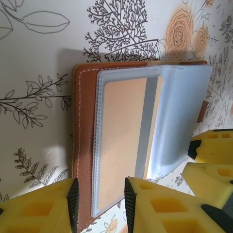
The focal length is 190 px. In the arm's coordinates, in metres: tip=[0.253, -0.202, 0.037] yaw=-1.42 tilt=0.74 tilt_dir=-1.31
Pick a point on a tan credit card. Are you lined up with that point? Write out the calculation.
Tan credit card: at (123, 131)
Going straight down, the gripper lands at: (82, 171)
Error right in the picture ≈ 0.031 m
Error up in the picture ≈ 0.015 m
Picture right, in the arm's axes = (cos(yaw), sin(yaw)) = (cos(-1.42), sin(-1.42)) = (0.150, -0.989)
Picture up, in the arm's axes = (-sin(yaw), cos(yaw)) = (0.989, 0.150)
Move = error right × picture right + error up × picture up = 0.031 × (0.150, -0.989) + 0.015 × (0.989, 0.150) = (0.019, -0.028) m
New position = tip + move = (0.253, -0.202) + (0.019, -0.028) = (0.272, -0.230) m
Distance to move = √(0.019² + (-0.028)²) = 0.034 m
Lined up (within 0.02 m)? 0.034 ≥ 0.02, so no
